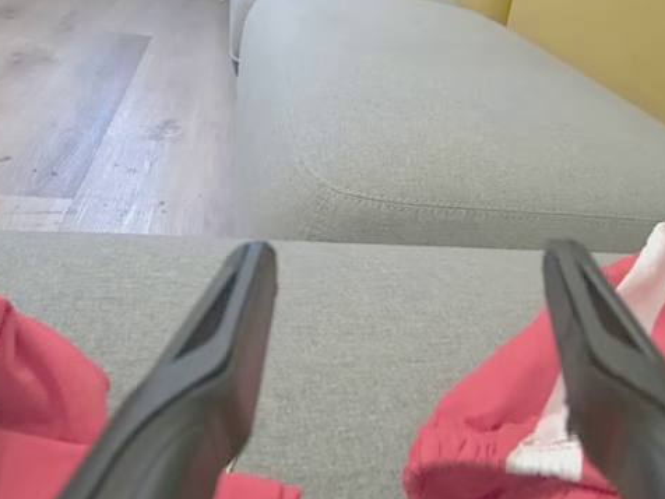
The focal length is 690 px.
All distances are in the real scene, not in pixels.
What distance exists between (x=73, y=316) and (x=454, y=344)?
6.59 inches

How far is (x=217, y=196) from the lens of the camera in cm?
127.6

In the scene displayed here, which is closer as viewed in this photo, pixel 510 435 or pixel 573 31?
pixel 510 435

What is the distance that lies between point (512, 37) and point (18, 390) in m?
1.227

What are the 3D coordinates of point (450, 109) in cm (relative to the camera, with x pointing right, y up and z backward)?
(12.7, 15.0, -71.9)

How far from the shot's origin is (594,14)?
118.8cm

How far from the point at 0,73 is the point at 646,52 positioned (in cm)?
146.0

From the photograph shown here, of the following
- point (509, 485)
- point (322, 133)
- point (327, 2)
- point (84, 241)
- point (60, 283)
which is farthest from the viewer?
point (327, 2)

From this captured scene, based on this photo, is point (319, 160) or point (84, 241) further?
point (319, 160)

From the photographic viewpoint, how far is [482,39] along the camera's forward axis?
1.134 meters

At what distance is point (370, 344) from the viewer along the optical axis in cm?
30.7

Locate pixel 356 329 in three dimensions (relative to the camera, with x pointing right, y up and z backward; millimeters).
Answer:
(12, -36, -318)

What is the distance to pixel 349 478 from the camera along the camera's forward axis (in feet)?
0.777

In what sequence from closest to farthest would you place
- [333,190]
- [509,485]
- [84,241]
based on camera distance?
[509,485], [84,241], [333,190]

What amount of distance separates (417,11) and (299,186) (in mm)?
776

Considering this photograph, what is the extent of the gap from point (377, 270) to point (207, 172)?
40.20 inches

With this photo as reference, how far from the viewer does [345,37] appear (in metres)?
0.971

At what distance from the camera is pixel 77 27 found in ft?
7.164

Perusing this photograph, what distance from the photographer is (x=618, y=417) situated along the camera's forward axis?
79mm

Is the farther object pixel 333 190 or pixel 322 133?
pixel 322 133

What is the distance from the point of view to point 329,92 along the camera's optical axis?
0.748m

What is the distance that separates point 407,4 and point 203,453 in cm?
136.8

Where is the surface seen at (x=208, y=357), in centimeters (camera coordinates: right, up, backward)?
(-1.4, -1.2, -8.0)
